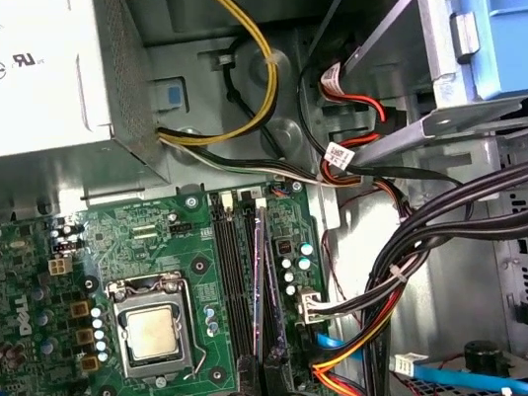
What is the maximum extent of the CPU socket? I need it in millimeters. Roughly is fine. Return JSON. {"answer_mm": 66}
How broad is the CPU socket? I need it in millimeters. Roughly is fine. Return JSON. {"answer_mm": 46}
